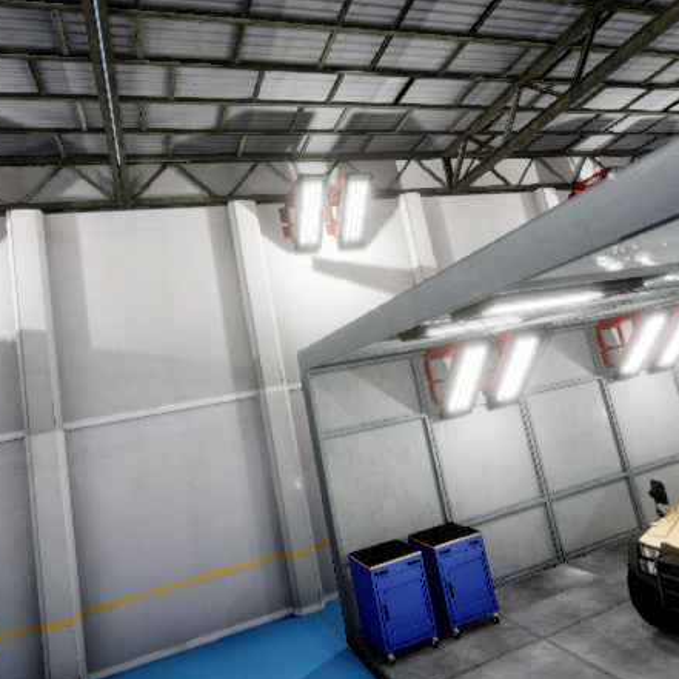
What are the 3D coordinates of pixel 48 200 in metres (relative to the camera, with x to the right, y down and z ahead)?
(-5.51, -2.63, 8.98)

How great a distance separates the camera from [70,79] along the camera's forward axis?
7.23 metres

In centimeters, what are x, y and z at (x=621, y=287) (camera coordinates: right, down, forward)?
(241, -46, 430)

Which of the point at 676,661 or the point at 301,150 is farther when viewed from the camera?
the point at 301,150

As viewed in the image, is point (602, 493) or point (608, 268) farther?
point (602, 493)

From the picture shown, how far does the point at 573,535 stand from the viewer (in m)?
9.12

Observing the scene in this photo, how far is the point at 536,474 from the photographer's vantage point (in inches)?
357

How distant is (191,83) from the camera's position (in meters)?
7.90

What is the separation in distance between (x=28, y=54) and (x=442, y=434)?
8506mm

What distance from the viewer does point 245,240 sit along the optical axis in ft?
32.4

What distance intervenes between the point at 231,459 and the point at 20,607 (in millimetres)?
3911

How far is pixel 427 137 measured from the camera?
11.2 meters

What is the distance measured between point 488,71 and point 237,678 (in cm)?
1109

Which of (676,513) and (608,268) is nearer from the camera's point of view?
(608,268)

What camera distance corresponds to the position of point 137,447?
8788 mm

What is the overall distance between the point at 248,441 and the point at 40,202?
19.6 ft

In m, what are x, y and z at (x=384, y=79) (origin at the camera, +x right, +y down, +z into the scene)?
(0.80, -4.78, 8.84)

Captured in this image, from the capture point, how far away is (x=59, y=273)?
8.80m

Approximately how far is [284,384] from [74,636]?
523 cm

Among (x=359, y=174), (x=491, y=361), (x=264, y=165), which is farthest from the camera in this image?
(x=264, y=165)

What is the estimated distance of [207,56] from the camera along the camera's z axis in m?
7.35

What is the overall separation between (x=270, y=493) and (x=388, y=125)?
7.98 meters

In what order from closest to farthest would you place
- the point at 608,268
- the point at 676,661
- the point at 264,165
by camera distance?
the point at 608,268 < the point at 676,661 < the point at 264,165
